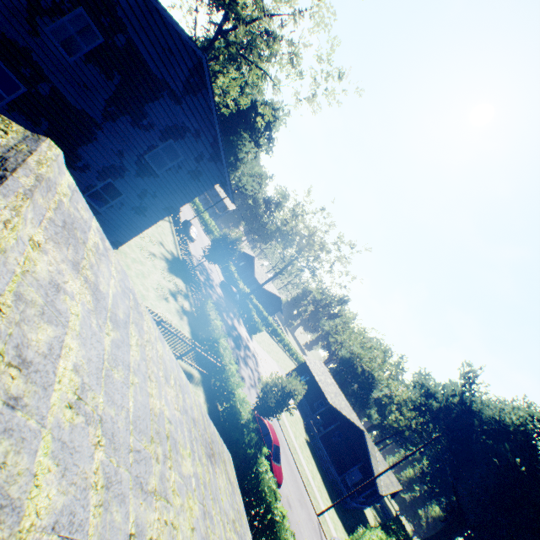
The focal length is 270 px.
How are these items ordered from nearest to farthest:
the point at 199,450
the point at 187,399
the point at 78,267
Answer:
the point at 78,267 → the point at 199,450 → the point at 187,399

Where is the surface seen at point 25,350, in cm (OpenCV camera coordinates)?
(-91, 30, 100)

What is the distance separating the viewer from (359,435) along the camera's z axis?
113 ft

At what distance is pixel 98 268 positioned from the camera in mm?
1987

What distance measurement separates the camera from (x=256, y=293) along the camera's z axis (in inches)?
2527

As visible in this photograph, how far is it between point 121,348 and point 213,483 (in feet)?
8.64

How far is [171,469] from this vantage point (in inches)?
83.0

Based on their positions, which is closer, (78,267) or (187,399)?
(78,267)

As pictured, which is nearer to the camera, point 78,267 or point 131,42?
point 78,267

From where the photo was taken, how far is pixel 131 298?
8.41 ft

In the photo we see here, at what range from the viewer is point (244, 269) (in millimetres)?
71375

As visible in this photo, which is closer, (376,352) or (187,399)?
(187,399)

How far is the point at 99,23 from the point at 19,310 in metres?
14.0

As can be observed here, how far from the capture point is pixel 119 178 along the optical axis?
13172 millimetres

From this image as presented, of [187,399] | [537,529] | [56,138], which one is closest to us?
[187,399]

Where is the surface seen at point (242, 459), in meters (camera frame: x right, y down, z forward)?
(-1.49, 10.33, 14.72)

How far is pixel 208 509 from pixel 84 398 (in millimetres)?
2429

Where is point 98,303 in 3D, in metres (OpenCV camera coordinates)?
(-1.13, 0.22, 1.78)

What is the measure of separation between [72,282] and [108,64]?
13458 mm

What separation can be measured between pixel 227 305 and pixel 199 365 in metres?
19.8

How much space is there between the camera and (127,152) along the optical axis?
41.6 ft

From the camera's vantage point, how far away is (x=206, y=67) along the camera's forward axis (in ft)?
38.0

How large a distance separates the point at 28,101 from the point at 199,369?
15.7 m
